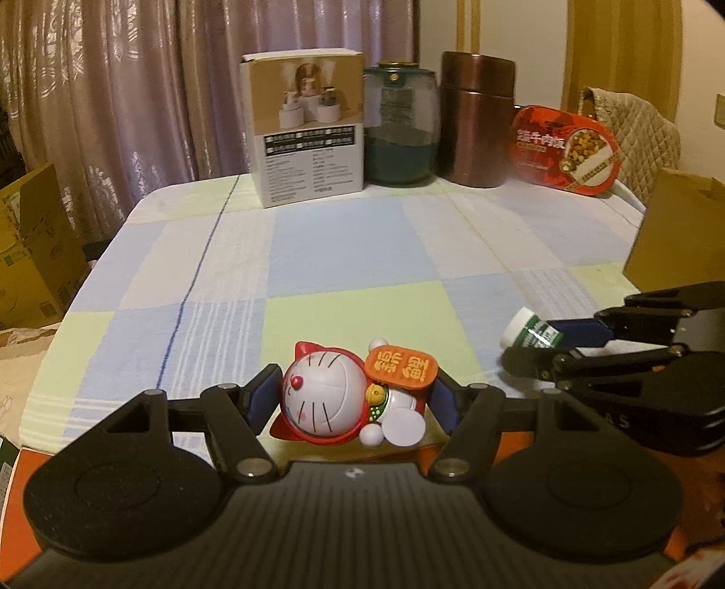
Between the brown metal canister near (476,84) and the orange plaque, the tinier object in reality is the orange plaque.
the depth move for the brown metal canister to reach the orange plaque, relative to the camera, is closer
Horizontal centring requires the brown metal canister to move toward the left.
